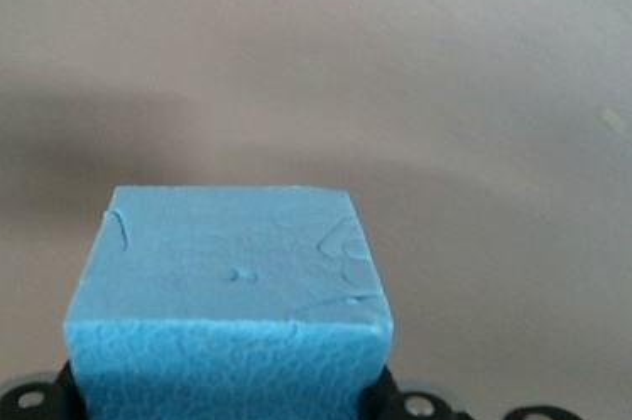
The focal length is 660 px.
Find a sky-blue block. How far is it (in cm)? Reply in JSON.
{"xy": [228, 323], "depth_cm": 11.5}
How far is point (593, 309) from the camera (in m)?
0.31
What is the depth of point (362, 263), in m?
0.14
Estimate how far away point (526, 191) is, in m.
0.29
